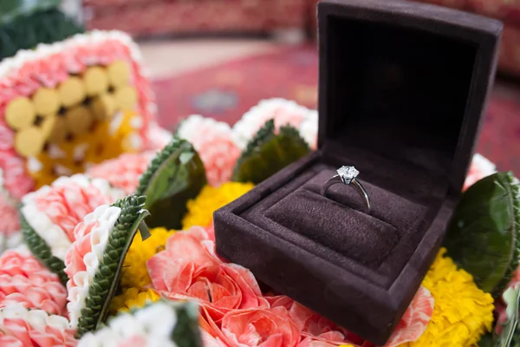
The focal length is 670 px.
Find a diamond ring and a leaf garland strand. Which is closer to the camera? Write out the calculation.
Diamond ring: pixel (347, 180), depth: about 30.4 cm
Leaf garland strand: pixel (113, 263), depth: about 27.4 cm
Compare the depths: 27.4 < 30.4
Closer to the camera: leaf garland strand
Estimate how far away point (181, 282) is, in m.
0.303
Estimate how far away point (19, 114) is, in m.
0.407
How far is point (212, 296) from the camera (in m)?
0.301
